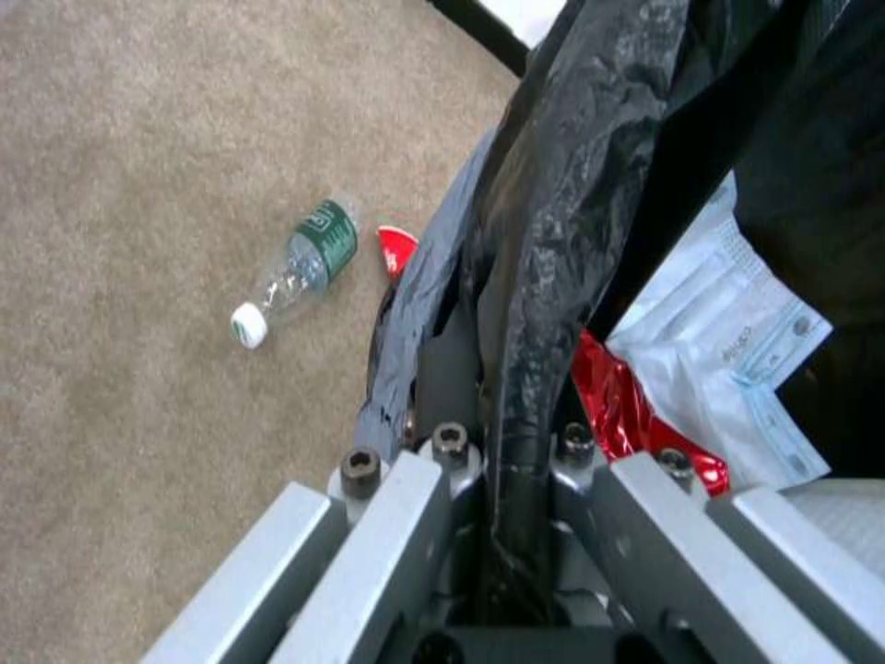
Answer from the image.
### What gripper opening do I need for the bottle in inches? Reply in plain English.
It's about 2.3 in across.

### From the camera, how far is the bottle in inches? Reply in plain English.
It's about 18.8 in away.

